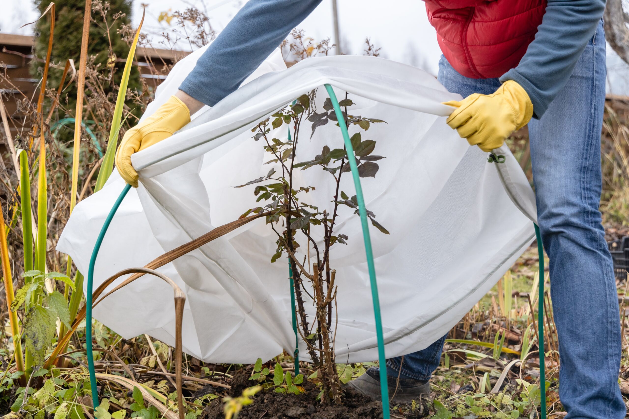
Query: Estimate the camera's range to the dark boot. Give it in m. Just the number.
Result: 1.72
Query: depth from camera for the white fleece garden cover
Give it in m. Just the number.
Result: 1.48
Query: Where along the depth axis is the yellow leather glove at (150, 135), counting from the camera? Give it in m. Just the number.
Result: 1.40
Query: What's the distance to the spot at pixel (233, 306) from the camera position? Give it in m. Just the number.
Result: 1.57
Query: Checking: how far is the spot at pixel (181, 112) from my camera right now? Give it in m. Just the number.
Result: 1.45
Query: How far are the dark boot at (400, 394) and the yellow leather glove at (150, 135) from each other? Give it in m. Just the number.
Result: 0.92
